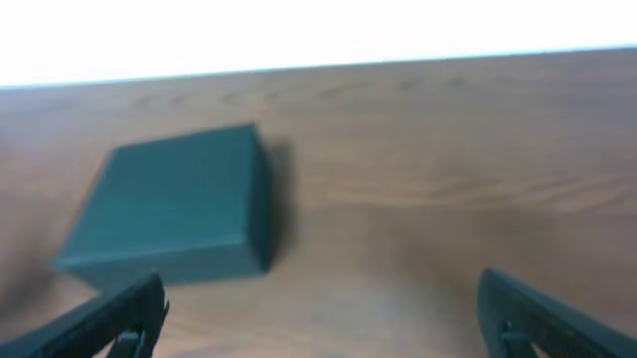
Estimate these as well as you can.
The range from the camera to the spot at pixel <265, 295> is 0.354 m.
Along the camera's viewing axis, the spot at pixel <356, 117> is 0.530 m out.
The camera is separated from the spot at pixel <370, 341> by 0.307 m.
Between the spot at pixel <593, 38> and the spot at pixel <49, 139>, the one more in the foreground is the spot at pixel <593, 38>.
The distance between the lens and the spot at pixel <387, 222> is 0.391 m.
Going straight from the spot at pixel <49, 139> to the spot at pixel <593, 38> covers 1.020 m.
